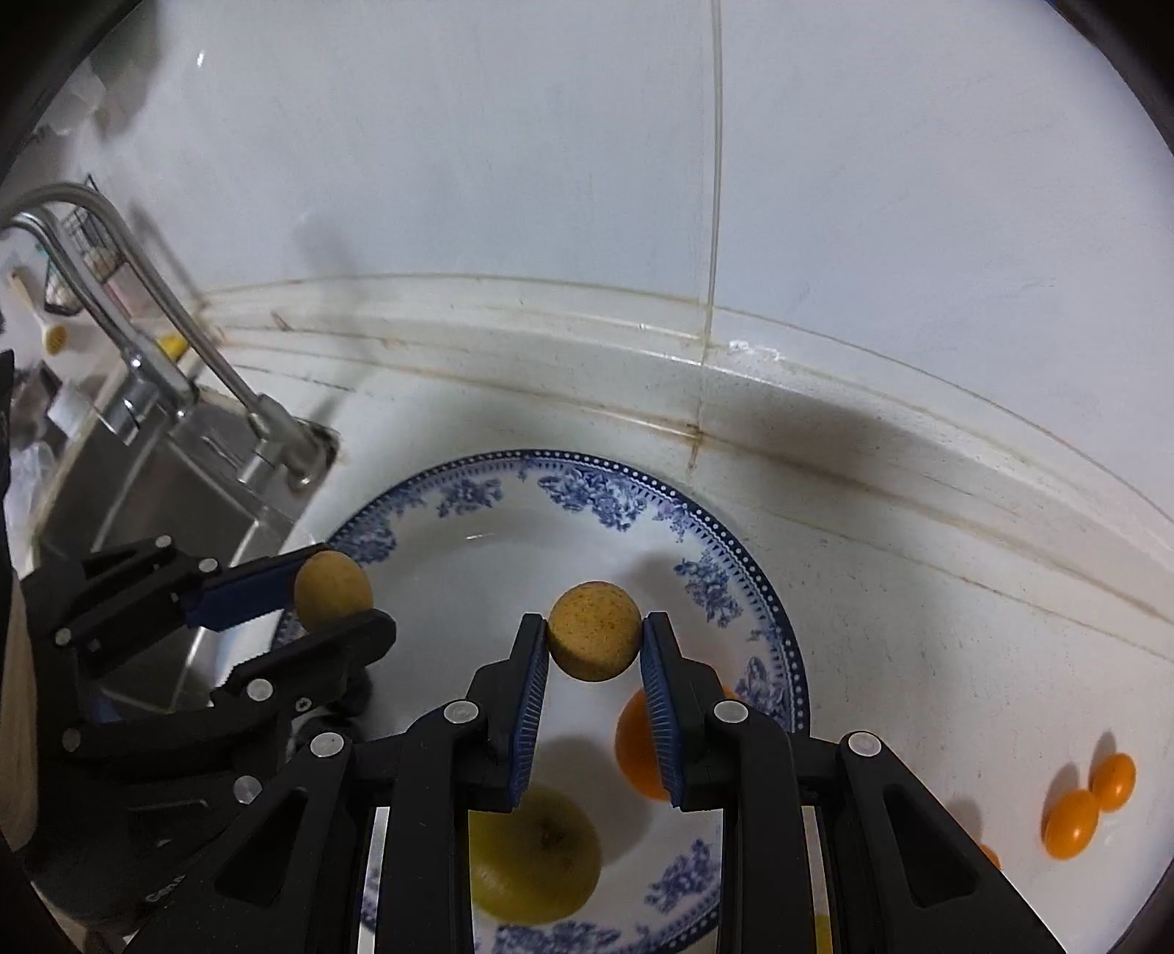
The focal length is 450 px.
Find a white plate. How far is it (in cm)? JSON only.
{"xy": [478, 541], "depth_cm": 18.2}
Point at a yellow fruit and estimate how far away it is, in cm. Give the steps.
Location: (593, 627)
Opposite edges: (594, 581), (594, 681)
Apparent size = 681 - 581 = 100 px
Real size ≈ 2.6 cm
Distance = focal length × real size / apparent size = 450 × 2.6 / 100 = 11.7 cm
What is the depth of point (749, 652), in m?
0.144
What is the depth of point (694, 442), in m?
0.201
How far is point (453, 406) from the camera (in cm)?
23.2
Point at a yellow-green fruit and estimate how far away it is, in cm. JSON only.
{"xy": [332, 588], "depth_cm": 12.0}
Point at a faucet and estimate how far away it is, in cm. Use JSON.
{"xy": [287, 442], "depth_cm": 21.6}
